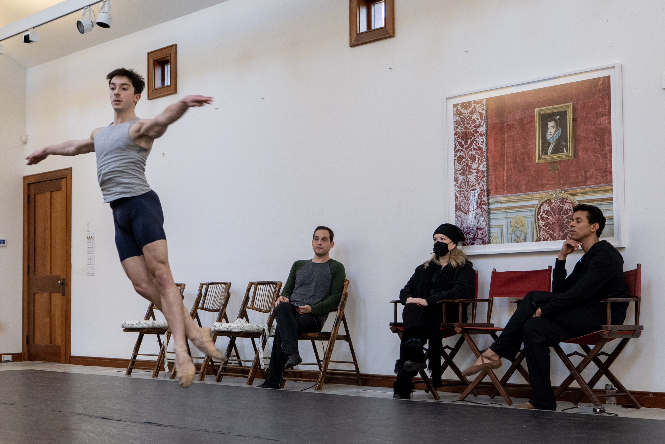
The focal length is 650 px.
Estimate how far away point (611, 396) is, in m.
3.88
